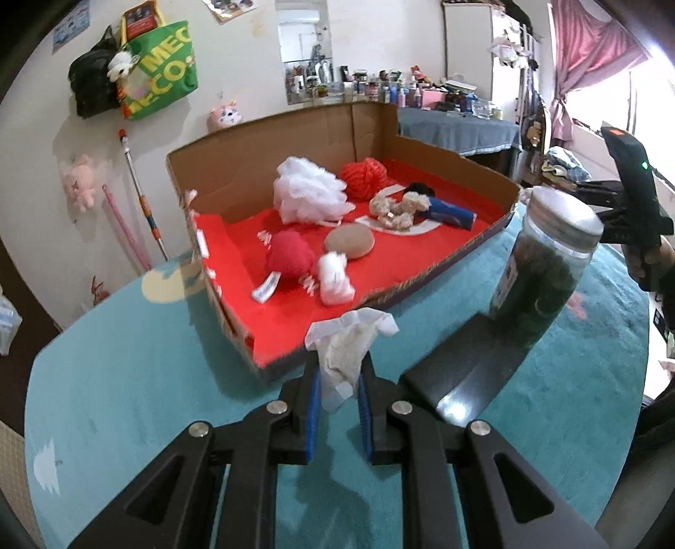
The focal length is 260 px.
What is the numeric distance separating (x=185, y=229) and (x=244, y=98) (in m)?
0.72

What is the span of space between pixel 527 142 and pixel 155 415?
240.8 centimetres

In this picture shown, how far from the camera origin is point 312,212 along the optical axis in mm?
294

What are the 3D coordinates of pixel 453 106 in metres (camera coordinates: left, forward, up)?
(-0.668, 1.096, 1.078)

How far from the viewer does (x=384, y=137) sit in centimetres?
39.8

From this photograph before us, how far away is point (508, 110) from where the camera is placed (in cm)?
125.3

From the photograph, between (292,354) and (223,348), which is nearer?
(292,354)

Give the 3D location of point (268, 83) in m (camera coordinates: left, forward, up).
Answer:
(0.337, 0.920, 1.018)

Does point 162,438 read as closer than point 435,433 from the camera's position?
No

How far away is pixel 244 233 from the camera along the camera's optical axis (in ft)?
1.06

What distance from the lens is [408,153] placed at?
38.1 cm

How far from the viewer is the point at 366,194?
0.35 metres

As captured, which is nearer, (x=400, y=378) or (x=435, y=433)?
(x=435, y=433)

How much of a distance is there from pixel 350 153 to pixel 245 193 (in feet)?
0.62

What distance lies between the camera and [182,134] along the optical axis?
2.804ft

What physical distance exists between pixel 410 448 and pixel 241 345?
0.11 m

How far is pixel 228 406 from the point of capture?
168 millimetres

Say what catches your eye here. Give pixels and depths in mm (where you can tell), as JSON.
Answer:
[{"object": "small white sock", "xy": [348, 351], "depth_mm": 110}, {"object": "cardboard box", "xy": [295, 139], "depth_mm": 322}, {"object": "red yarn ball", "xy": [362, 178], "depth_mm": 337}, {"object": "glass jar", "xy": [544, 262]}, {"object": "red plush", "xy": [290, 255], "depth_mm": 235}, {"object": "white mesh puff", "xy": [308, 191]}]
